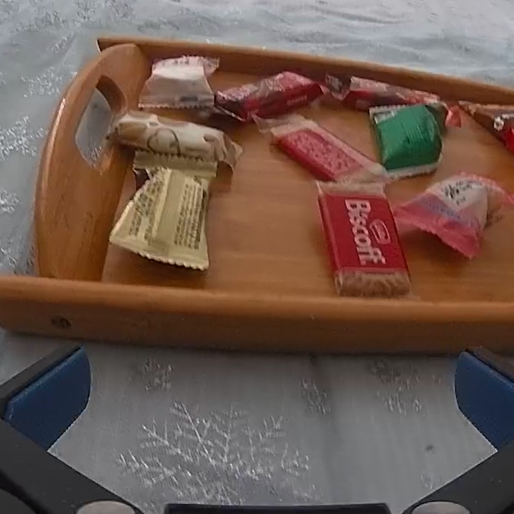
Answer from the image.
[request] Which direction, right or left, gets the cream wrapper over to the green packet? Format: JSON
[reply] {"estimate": "right"}
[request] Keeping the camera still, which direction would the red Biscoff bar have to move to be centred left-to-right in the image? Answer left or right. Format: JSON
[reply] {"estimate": "left"}
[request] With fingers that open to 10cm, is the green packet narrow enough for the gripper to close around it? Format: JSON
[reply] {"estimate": true}
